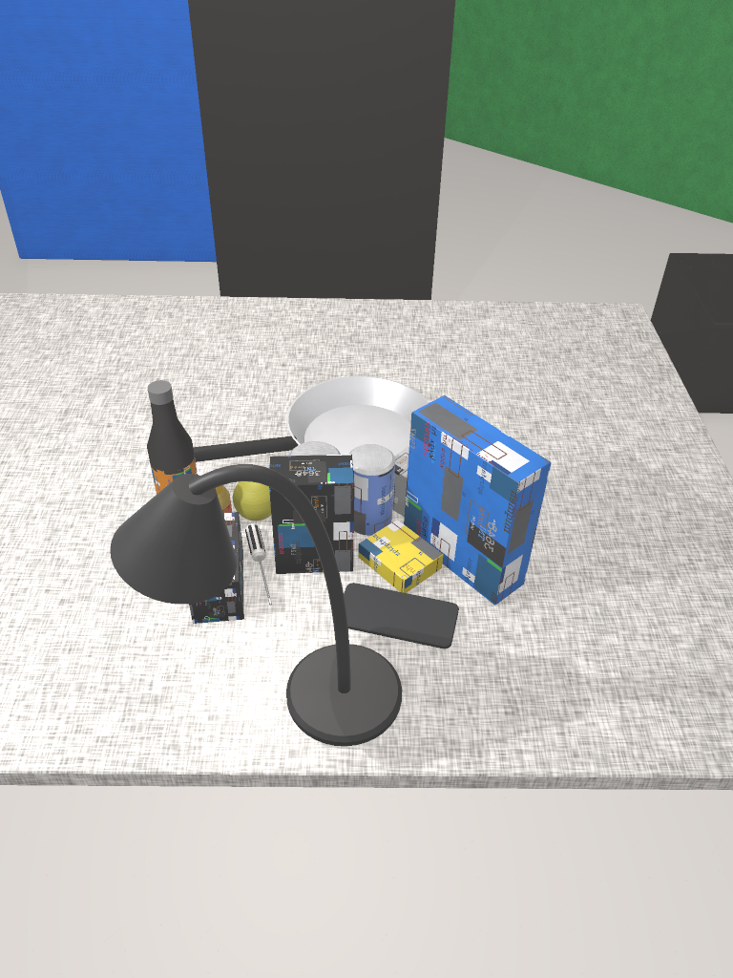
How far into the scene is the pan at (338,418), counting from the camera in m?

1.4

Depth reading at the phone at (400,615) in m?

1.0

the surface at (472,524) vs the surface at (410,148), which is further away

surface at (410,148)

